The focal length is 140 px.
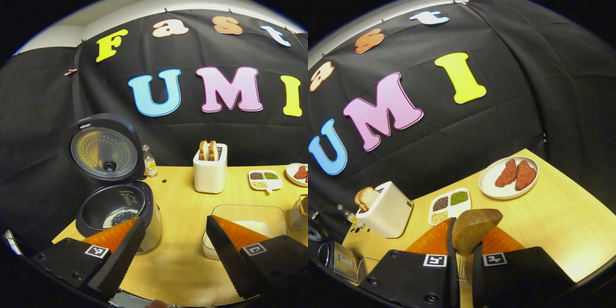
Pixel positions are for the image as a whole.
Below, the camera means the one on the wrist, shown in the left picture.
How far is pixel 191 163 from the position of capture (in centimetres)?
82.3

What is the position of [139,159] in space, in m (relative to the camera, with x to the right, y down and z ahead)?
(-0.042, 0.018, 0.398)

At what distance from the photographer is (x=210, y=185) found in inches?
19.46

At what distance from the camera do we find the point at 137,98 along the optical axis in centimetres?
79.8

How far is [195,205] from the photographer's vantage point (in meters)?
0.475

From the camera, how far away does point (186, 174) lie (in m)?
0.708

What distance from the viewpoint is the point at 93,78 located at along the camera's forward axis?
2.737 feet

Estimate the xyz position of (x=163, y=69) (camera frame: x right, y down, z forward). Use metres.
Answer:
(0.031, -0.569, 0.663)

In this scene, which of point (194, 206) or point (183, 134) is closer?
point (194, 206)

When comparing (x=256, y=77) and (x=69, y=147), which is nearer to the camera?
(x=69, y=147)

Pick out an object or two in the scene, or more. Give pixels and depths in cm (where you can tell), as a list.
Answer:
- divided dish (264,179): 46.2 cm
- chopstick holder (299,212)
- open-lidded rice cooker (116,212): 45.1 cm

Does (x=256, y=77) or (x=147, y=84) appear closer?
(x=256, y=77)

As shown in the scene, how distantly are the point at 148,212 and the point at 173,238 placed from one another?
0.156m

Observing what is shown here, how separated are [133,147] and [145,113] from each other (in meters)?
0.516

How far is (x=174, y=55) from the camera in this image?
1.960ft

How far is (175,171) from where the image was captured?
0.758 meters

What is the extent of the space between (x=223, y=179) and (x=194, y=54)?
76.8 centimetres

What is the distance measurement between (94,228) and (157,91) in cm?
79.5
